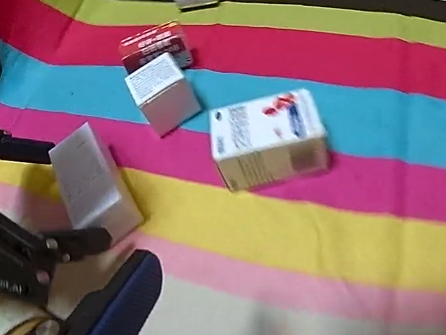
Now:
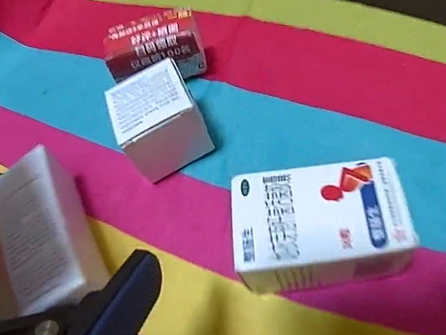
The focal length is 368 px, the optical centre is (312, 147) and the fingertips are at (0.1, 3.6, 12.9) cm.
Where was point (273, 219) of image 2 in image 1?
[236, 129]
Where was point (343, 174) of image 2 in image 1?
[278, 101]
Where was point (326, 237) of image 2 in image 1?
[267, 135]
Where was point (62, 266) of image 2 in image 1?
[105, 191]
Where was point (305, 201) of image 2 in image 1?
[255, 118]
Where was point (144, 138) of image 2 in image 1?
[154, 100]
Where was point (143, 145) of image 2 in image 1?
[154, 105]
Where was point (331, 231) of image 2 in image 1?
[270, 131]
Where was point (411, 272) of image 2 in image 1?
[337, 170]
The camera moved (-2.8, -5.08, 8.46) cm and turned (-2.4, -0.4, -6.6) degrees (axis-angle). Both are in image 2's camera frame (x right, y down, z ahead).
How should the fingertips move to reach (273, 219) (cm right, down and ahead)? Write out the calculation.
In image 1: (236, 129)
Lens distortion: small
Without the rotation = (236, 129) rotated by (2.4, 0.4, 6.6) degrees = (242, 105)
Shift in y = 105 − 219 = -114 px
Pixels from centre = 105 − 147 = -42 px
Depth = (focal length × move down − pixels from centre × move ahead) ÷ shift = (368 × (-5.08) − (-42) × 8.46) ÷ (-114) = (-1869.44 − (-355.32)) ÷ (-114) = -1514.12 ÷ (-114) = 13.3 cm
Right of the camera = (x − centre x) × depth ÷ focal length = (273 − 312) × 13.3 ÷ 368 = -1.4 cm
Down from the camera = (y − centre y) × depth ÷ focal length = (219 − 147) × 13.3 ÷ 368 = 2.6 cm
From the fingertips = (right, down, depth) − fingertips = (-1.4, 2.6, 13.3) − (0.1, 3.6, 12.9) = (-1.5, -1.0, 0.4) cm
Between the fingers? maybe
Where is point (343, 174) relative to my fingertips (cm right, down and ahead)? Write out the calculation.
In image 1: (278, 101)
Lens distortion: small
Without the rotation = (278, 101) rotated by (2.4, 0.4, 6.6) degrees = (287, 82)
Shift in y = 82 − 174 = -92 px
Pixels from centre = 82 − 147 = -65 px
Depth = (focal length × move down − pixels from centre × move ahead) ÷ shift = (368 × (-5.08) − (-65) × 8.46) ÷ (-92) = (-1869.44 − (-549.9)) ÷ (-92) = -1319.54 ÷ (-92) = 14.3 cm
Right of the camera = (x − centre x) × depth ÷ focal length = (343 − 312) × 14.3 ÷ 368 = 1.2 cm
Down from the camera = (y − centre y) × depth ÷ focal length = (174 − 147) × 14.3 ÷ 368 = 1.0 cm
From the fingertips = (right, down, depth) − fingertips = (1.2, 1.0, 14.3) − (0.1, 3.6, 12.9) = (1.1, -2.6, 1.4) cm
Between the fingers? no
